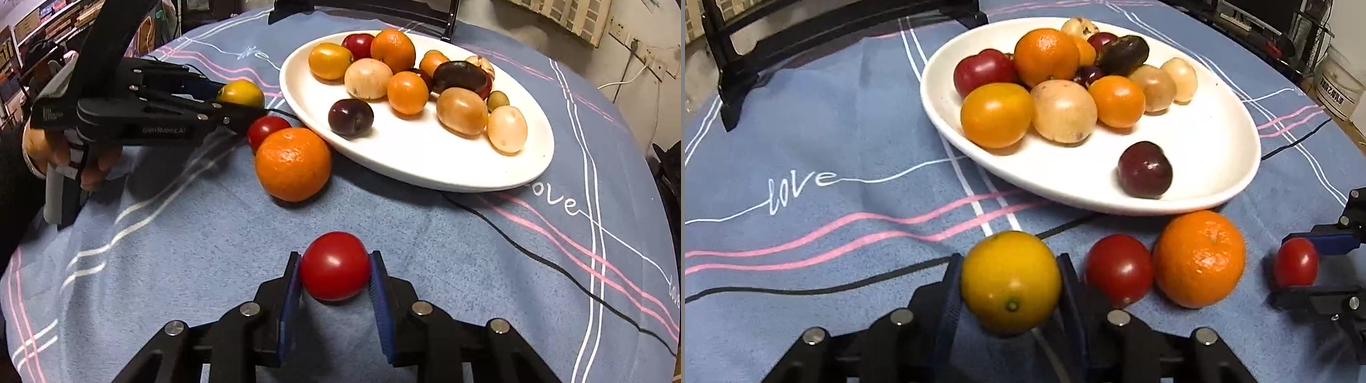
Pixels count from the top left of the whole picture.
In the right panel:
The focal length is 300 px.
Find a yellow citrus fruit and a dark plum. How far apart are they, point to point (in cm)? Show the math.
Yellow citrus fruit: at (1009, 282), depth ~ 9.1 cm
Dark plum: at (1144, 169), depth ~ 13.8 cm
Difference in the image plane ~ 7.7 cm
Depth difference = 13.8 - 9.1 = 4.7 cm
Distance = sqrt(difference in the image plane**2 + depth difference**2) = sqrt(7.7**2 + 4.7**2) = 9.0 cm
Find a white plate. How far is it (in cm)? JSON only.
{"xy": [1219, 148], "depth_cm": 18.0}
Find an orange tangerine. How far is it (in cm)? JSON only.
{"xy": [1199, 260], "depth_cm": 9.8}
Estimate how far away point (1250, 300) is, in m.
0.11
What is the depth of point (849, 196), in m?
0.15
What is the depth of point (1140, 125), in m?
0.20
